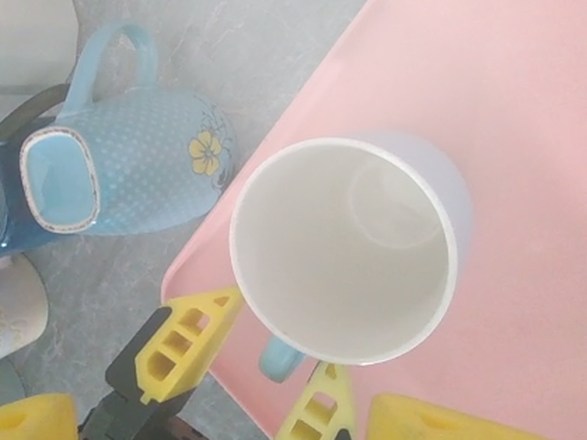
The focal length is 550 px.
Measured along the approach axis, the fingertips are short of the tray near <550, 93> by 16.7 centimetres.
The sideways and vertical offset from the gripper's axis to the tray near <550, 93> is 14.4 centimetres right and 1.6 centimetres up.
